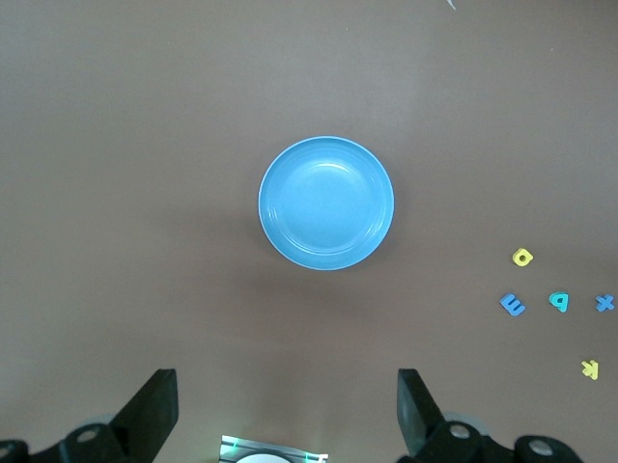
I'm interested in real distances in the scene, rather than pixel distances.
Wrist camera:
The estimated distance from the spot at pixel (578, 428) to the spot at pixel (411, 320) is 37.0 cm.
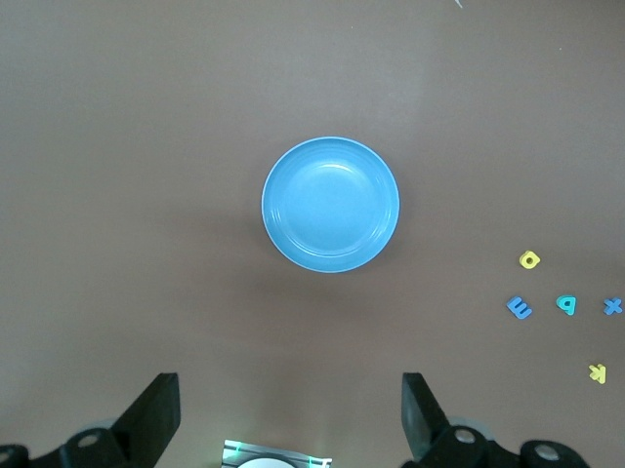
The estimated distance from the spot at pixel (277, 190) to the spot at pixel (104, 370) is 43.5 cm.
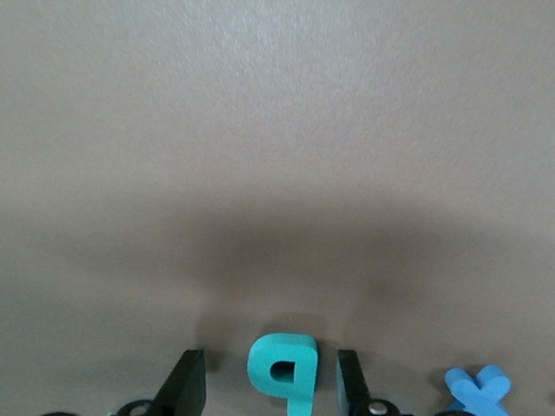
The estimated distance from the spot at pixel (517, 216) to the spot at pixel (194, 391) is 13.1 cm.
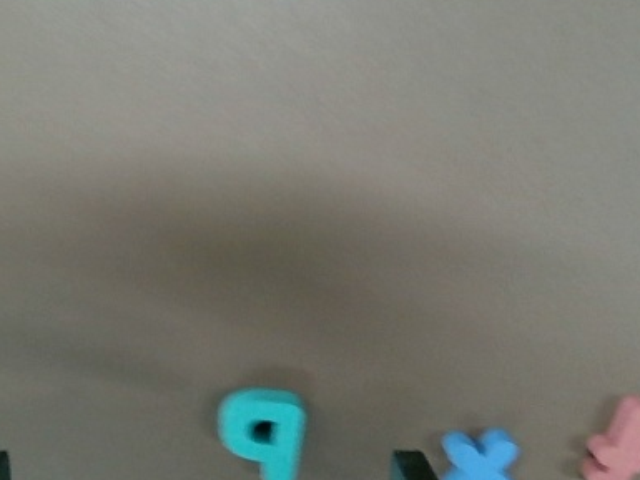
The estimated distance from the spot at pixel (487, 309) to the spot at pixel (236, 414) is 8.8 cm.
